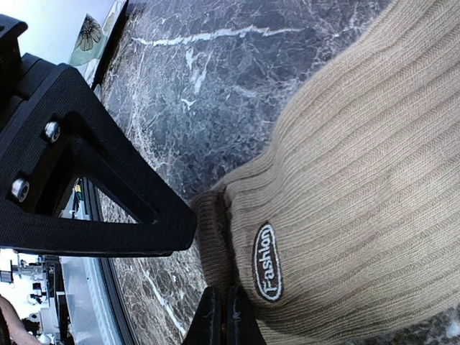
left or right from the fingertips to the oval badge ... Right
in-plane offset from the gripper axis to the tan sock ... 3.3 centimetres right, 4.5 centimetres up
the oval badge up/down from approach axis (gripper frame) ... 2.4 centimetres up
